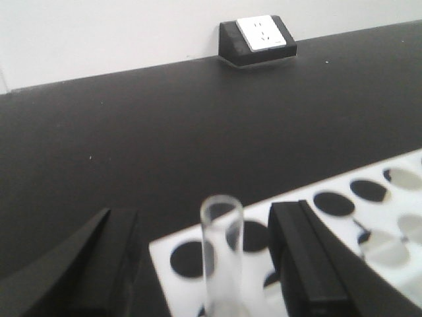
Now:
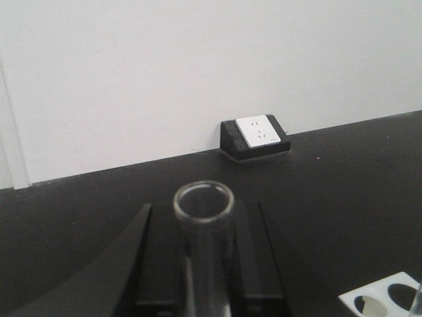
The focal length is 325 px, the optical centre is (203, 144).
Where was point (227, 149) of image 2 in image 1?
[226, 55]
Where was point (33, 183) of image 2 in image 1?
[12, 89]
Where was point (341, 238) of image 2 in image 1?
[351, 136]
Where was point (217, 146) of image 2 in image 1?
[216, 53]
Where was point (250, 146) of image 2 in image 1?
[253, 49]
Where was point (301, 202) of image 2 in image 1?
[307, 104]
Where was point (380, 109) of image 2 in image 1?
[396, 14]
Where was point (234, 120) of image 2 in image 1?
[234, 21]
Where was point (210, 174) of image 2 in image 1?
[207, 79]
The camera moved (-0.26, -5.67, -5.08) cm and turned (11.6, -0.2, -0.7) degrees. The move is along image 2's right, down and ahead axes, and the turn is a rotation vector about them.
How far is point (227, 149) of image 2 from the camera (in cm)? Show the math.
In image 1: (226, 55)
Lens distortion: small
Without the rotation = (226, 55) rotated by (-11.6, 0.2, 0.7) degrees = (227, 123)
Shift in y = 123 - 149 = -26 px
Pixels from centre = 123 - 144 = -21 px
Depth = (focal length × move down - pixels from centre × move ahead) / shift = (325 × (-5.67) - (-21) × (-5.08)) / (-26) = (-1842.75 - 106.68) / (-26) = -1949.43 / (-26) = 75.0 cm
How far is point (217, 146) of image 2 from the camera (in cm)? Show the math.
In image 1: (216, 53)
Lens distortion: small
Without the rotation = (216, 53) rotated by (-11.6, 0.2, 0.7) degrees = (217, 121)
Shift in y = 121 - 146 = -25 px
Pixels from centre = 121 - 144 = -23 px
Depth = (focal length × move down - pixels from centre × move ahead) / shift = (325 × (-5.67) - (-23) × (-5.08)) / (-25) = (-1842.75 - 116.84) / (-25) = -1959.59 / (-25) = 78.4 cm
